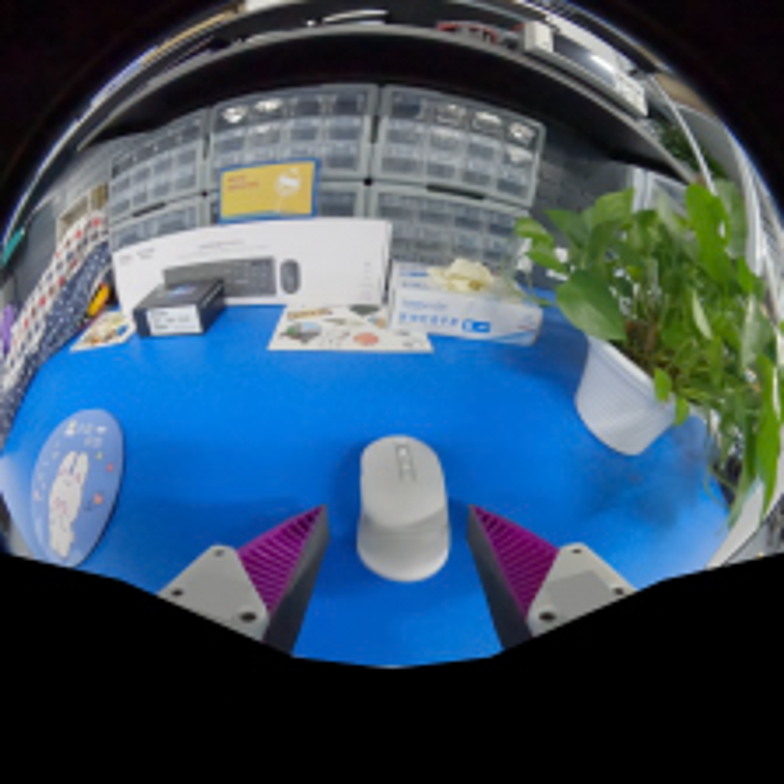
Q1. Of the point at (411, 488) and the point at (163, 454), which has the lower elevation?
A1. point at (163, 454)

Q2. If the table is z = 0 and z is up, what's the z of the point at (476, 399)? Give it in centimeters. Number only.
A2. 0.0

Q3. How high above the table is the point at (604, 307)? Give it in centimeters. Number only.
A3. 14.7

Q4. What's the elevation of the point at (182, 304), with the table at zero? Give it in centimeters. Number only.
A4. 5.1

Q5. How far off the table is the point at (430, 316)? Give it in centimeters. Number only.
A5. 2.9

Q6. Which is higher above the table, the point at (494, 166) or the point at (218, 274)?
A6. point at (494, 166)

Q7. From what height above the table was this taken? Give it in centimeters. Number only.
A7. 21.0

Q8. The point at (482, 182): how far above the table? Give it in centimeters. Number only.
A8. 22.5

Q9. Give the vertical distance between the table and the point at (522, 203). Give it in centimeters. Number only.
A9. 20.6

